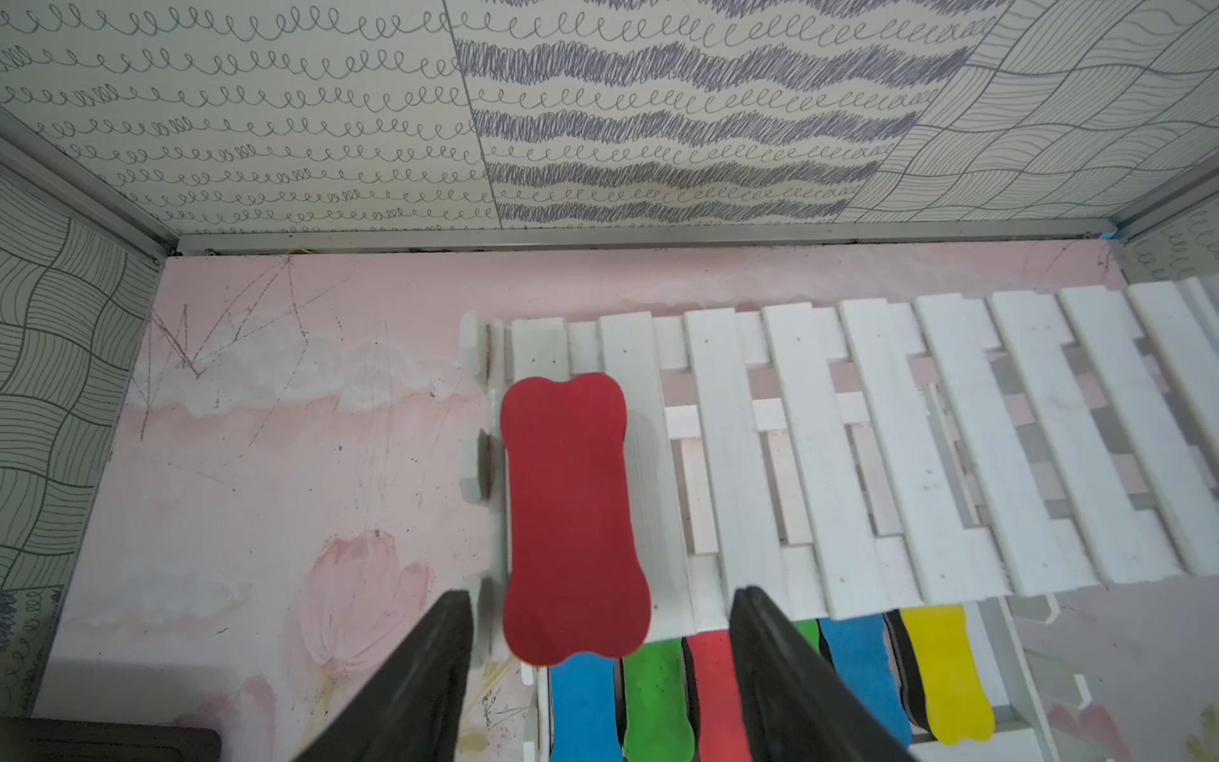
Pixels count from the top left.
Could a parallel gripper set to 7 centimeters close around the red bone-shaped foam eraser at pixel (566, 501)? Yes
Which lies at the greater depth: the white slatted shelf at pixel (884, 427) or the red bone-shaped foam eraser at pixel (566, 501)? white slatted shelf
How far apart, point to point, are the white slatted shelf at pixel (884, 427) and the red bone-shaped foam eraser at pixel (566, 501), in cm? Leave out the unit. 11.4
